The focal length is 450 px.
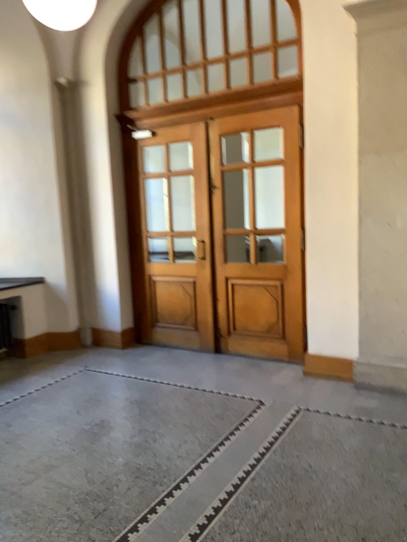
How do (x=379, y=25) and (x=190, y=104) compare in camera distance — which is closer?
(x=379, y=25)

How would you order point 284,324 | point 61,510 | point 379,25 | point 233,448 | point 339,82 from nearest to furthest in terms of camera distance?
point 61,510, point 233,448, point 379,25, point 339,82, point 284,324

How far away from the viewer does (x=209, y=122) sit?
4914 mm

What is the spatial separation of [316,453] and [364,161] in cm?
238

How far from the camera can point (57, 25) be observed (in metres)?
3.13

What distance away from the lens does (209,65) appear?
4.90 meters

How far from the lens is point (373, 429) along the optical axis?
10.6 feet

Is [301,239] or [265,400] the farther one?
[301,239]

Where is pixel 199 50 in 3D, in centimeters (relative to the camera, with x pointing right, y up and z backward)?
(-4, 234, -496)

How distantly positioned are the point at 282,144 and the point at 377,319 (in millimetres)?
1923

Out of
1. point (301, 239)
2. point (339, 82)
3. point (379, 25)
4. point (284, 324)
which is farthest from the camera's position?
point (284, 324)

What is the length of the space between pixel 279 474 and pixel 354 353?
1737 millimetres

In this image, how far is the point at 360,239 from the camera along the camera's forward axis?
3961 mm

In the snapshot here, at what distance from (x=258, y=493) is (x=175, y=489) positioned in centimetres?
48

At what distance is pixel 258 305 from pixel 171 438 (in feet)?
6.79

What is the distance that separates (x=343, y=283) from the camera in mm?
4184

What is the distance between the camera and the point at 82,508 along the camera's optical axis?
2523 millimetres

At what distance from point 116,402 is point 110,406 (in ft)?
0.29

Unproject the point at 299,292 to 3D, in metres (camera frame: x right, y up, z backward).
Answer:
(0.99, -0.28, -4.66)

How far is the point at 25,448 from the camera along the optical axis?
10.4 ft

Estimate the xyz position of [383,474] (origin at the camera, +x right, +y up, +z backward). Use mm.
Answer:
(1067, -1234, -2676)

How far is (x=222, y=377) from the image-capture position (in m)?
4.40

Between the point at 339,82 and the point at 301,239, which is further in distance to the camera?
the point at 301,239
